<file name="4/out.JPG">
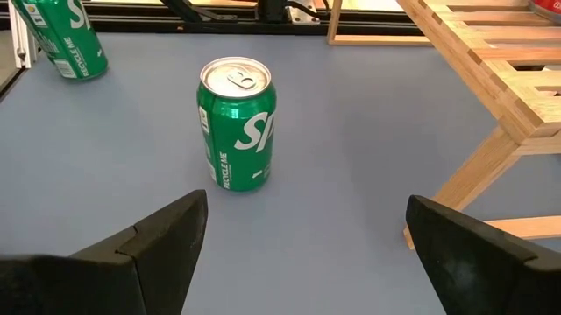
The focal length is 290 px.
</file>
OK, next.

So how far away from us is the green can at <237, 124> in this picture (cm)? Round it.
22 cm
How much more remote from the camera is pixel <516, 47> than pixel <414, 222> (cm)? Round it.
9 cm
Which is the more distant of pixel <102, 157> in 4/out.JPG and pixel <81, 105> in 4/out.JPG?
pixel <81, 105> in 4/out.JPG
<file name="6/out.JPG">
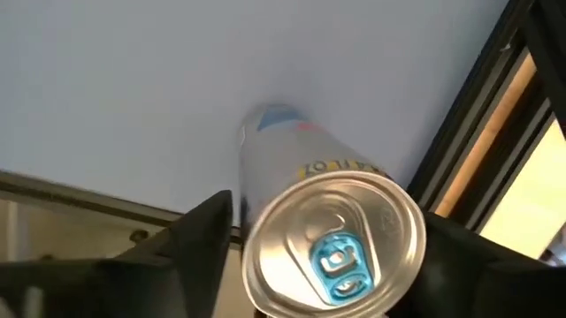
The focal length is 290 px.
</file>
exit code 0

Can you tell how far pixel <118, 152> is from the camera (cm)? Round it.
19 cm
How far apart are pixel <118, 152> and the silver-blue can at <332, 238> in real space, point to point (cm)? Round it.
16 cm
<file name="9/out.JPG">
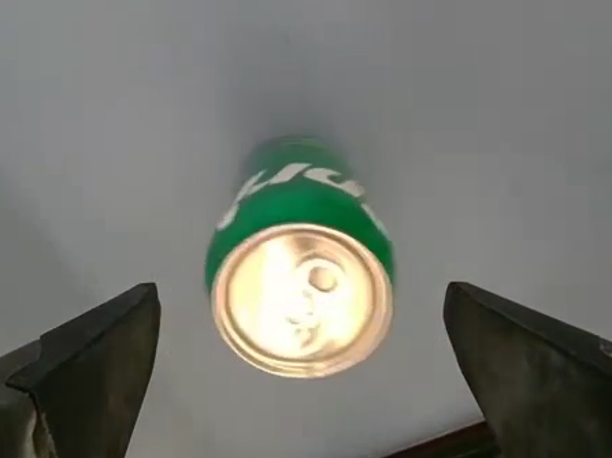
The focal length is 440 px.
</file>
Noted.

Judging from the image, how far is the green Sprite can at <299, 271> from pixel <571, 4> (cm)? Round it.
19 cm
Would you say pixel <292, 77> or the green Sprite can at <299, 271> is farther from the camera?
pixel <292, 77>
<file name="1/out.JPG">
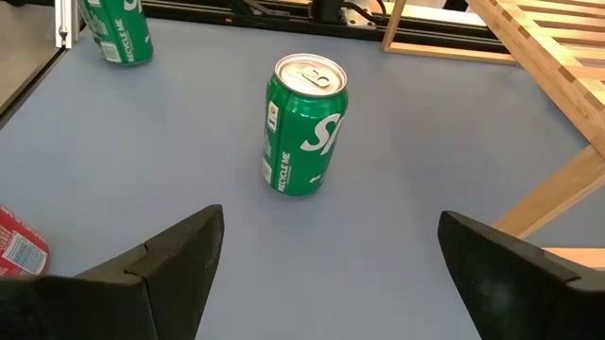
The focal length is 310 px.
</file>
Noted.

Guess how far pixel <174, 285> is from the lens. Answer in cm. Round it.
7 cm
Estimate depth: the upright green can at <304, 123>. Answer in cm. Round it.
23 cm
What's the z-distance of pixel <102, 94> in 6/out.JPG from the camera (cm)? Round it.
18 cm
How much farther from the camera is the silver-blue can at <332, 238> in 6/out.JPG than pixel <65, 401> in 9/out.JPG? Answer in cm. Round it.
2 cm
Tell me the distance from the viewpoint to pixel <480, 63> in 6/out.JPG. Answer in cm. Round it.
22 cm
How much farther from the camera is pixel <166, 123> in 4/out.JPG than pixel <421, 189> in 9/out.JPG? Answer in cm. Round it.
11 cm
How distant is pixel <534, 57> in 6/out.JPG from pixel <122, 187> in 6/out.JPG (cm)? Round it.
30 cm
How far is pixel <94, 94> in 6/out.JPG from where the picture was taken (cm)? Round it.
17 cm
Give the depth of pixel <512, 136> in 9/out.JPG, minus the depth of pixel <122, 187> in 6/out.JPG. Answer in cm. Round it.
4 cm
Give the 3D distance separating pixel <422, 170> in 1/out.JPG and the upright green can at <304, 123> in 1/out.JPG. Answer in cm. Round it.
19 cm
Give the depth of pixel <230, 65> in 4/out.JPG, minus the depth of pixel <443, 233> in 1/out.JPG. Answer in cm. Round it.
13 cm
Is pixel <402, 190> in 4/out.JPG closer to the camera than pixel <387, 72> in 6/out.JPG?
no
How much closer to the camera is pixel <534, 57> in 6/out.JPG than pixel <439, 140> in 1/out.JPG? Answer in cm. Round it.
19 cm
